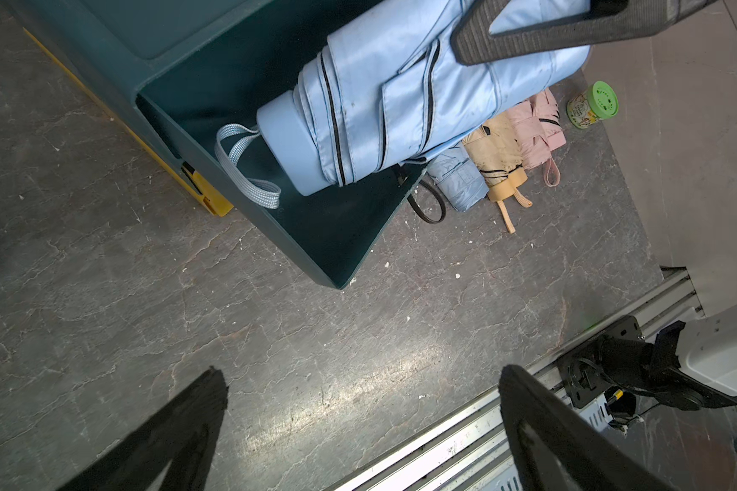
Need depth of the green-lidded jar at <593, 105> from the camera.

526 millimetres

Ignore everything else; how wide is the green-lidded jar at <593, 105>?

59 millimetres

